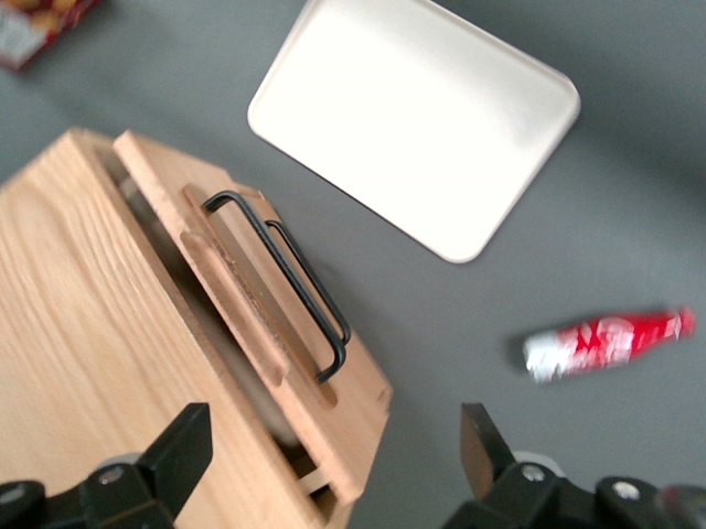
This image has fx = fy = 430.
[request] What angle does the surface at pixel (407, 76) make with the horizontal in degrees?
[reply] 0
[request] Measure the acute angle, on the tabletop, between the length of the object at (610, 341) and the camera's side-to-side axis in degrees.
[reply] 18
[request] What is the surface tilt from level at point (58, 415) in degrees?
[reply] 4
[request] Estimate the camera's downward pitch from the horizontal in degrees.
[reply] 78
